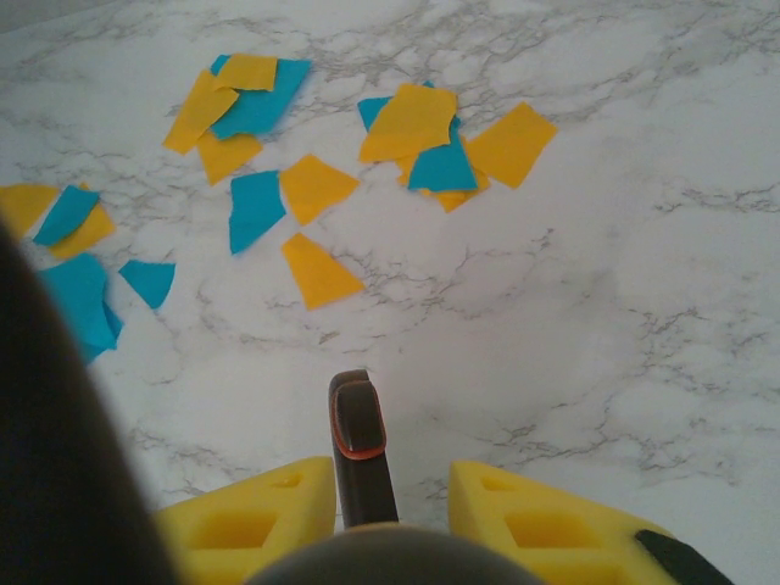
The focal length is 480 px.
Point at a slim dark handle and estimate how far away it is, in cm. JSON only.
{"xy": [367, 496], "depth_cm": 14.9}
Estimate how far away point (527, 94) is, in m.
0.344
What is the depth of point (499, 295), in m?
0.297
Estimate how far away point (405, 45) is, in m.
0.384
